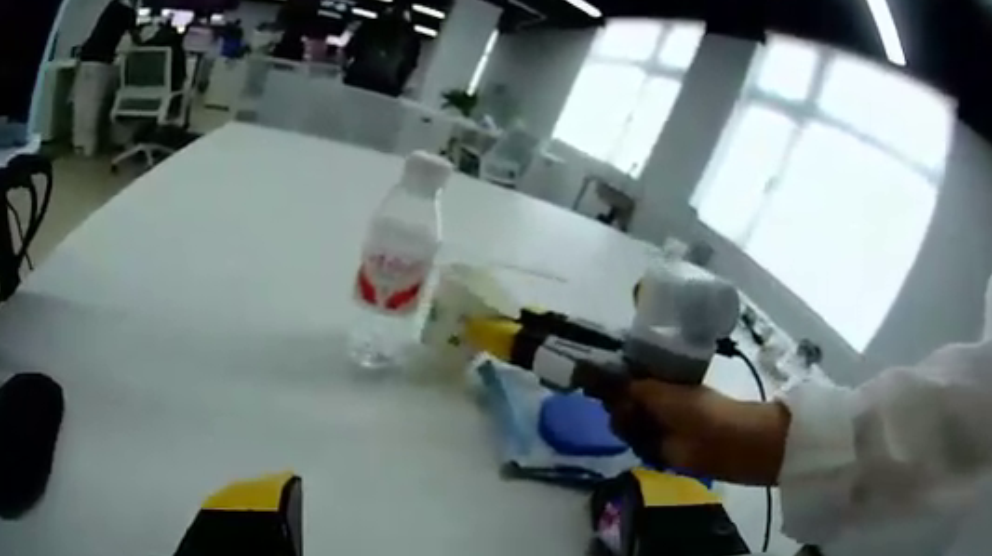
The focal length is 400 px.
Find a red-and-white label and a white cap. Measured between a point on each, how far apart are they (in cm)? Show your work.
Red-and-white label: at (391, 281), depth: about 28.0 cm
White cap: at (428, 170), depth: about 25.2 cm
Difference across the image: about 7.8 cm
Depth difference = 28.0 - 25.2 = 2.8 cm
Distance = sqrt(difference across the image^2 + depth difference^2) = sqrt(7.8^2 + 2.8^2) = 8.3 cm
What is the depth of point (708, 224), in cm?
240.6
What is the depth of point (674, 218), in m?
1.528
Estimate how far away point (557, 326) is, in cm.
33.3
